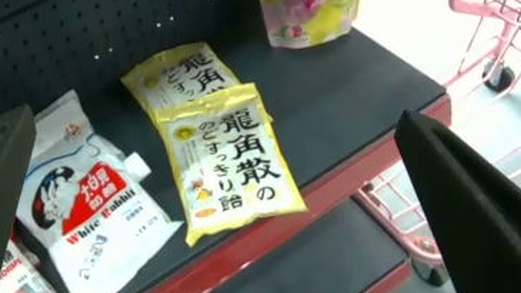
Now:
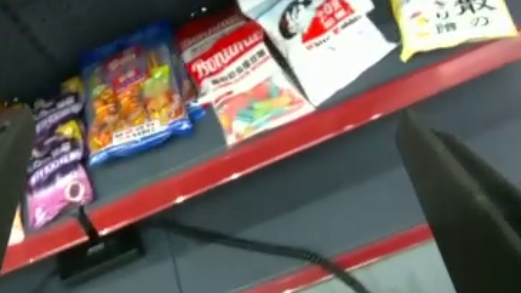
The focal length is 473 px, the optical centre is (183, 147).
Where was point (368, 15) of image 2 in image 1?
[144, 184]
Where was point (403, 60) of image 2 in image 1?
[189, 244]
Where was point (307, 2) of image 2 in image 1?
[68, 173]
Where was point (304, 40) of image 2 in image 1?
[66, 229]
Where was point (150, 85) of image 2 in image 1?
out of view
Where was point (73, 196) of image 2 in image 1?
out of view
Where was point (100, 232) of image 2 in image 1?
out of view
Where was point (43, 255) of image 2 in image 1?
out of view
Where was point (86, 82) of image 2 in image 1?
out of view
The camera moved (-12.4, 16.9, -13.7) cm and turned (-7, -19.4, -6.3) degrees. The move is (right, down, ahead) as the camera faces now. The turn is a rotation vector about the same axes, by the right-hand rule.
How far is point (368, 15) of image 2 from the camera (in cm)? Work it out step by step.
Same point in image 1: (144, 184)
Lens distortion: small
Without the rotation = (144, 184) rotated by (7, 19.4, 6.3) degrees = (306, 130)
Parallax in y = 130 - 15 = 115 px
Pixels from centre = 130 - 147 = -17 px
Depth = (focal length * move down - pixels from centre * move ahead) / parallax = (473 * 16.9 - (-17) * (-13.7)) / 115 = (7993.7 - 232.9) / 115 = 7760.8 / 115 = 67.5 cm
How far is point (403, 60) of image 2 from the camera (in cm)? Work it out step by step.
Same point in image 1: (189, 244)
Lens distortion: small
Without the rotation = (189, 244) rotated by (7, 19.4, 6.3) degrees = (346, 198)
Parallax in y = 198 - 60 = 138 px
Pixels from centre = 198 - 147 = 51 px
Depth = (focal length * move down - pixels from centre * move ahead) / parallax = (473 * 16.9 - 51 * (-13.7)) / 138 = (7993.7 - (-698.7)) / 138 = 8692.4 / 138 = 63.0 cm
